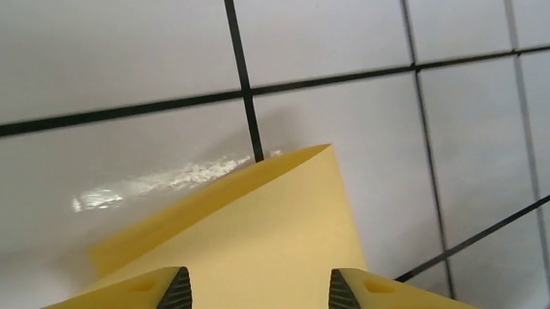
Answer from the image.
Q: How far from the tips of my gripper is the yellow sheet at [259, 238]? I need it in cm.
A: ~5.0 centimeters
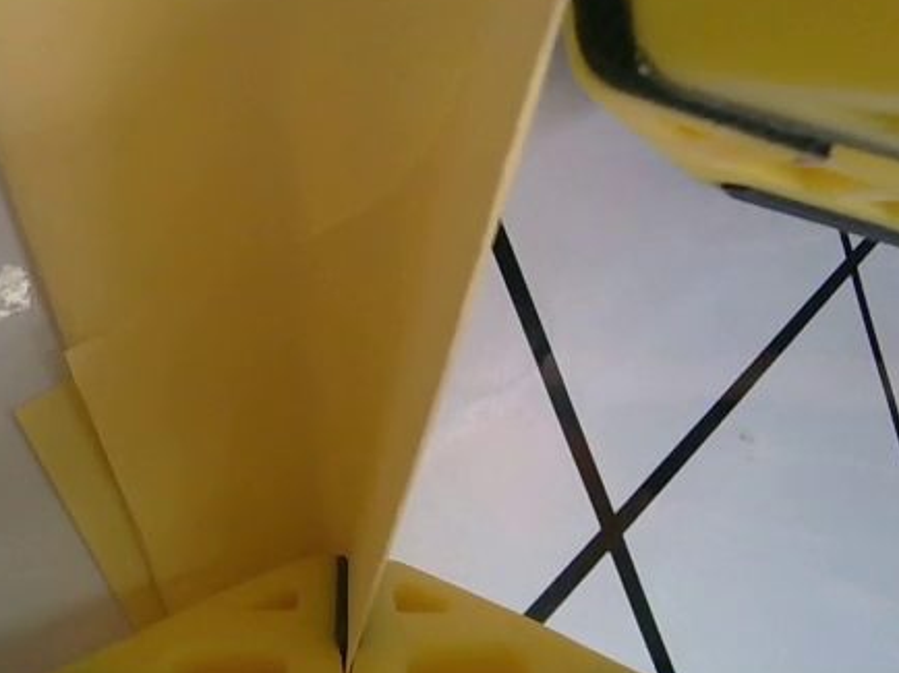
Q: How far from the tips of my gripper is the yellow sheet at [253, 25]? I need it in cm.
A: ~6.7 centimeters
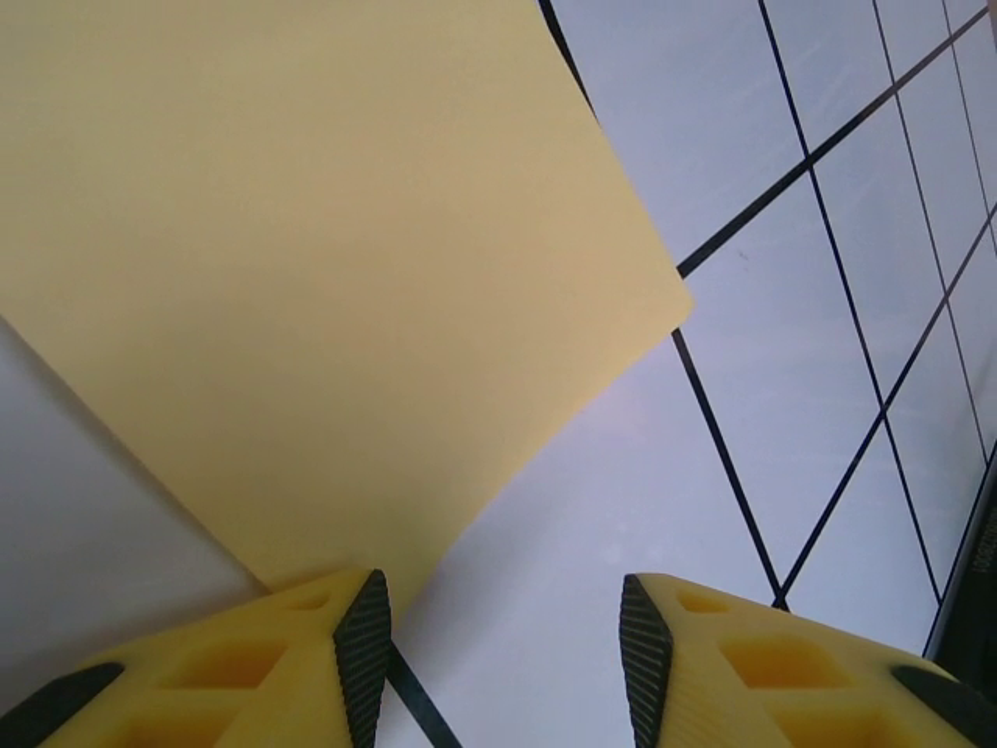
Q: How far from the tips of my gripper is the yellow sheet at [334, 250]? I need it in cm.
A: ~6.1 centimeters
